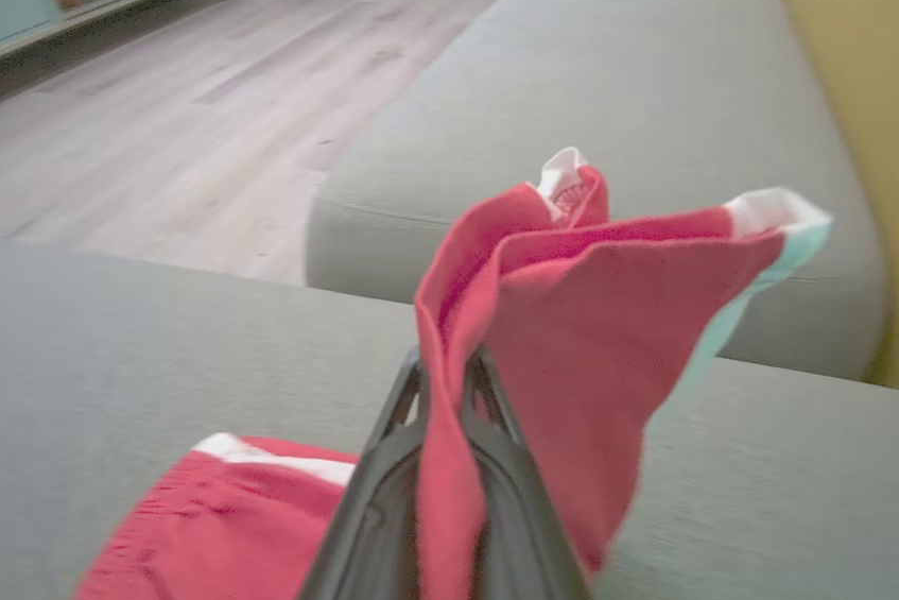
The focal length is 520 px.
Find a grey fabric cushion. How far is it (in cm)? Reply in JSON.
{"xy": [632, 60], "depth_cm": 67.1}
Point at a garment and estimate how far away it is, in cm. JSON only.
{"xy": [192, 559], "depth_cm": 16.9}
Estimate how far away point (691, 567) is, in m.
0.214
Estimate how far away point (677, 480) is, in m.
0.245
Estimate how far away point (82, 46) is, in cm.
223.7
